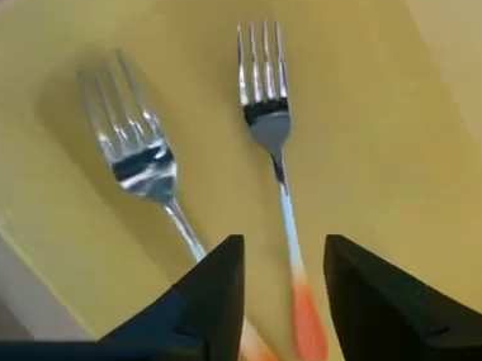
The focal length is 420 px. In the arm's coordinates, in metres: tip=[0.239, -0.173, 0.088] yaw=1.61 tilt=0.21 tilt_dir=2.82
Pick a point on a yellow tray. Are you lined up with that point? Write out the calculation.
Yellow tray: at (455, 164)
Going straight down, the gripper lands at: (263, 195)
Error right in the image ≈ 0.099 m
Error up in the image ≈ 0.014 m
Image right, in the arm's axes = (cos(yaw), sin(yaw)) = (cos(1.61), sin(1.61)) = (-0.039, 0.999)
Image up, in the arm's axes = (-sin(yaw), cos(yaw)) = (-0.999, -0.039)
Move = error right * image right + error up * image up = 0.099 * (-0.039, 0.999) + 0.014 * (-0.999, -0.039) = (-0.018, 0.098) m
Target = tip + move = (0.239, -0.173) + (-0.018, 0.098) = (0.221, -0.075) m
Distance to move = sqrt((-0.018)^2 + 0.098^2) = 0.100 m
Lined up (within 0.02 m)? 0.100 >= 0.02, so no
